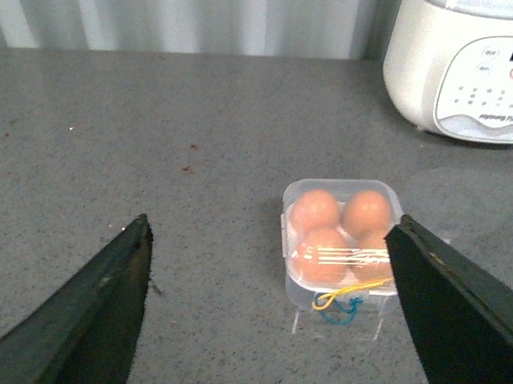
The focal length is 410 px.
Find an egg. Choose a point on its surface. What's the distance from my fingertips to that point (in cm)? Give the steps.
Where the fingertips would meet: at (268, 230), depth ≈ 10.2 cm
Egg: at (367, 212), depth ≈ 34.5 cm
Forward = object depth - fingertip depth = 34.5 - 10.2 = 24.3 cm
Right of the fingertips ≈ 10.5 cm
Down from the fingertips ≈ 3.6 cm
Total distance = √(forward² + right² + down²) = √(24.3² + 10.5² + 3.6²) = 26.7 cm
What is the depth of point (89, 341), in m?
0.066
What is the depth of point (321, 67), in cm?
72.1
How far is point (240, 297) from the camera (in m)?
0.340
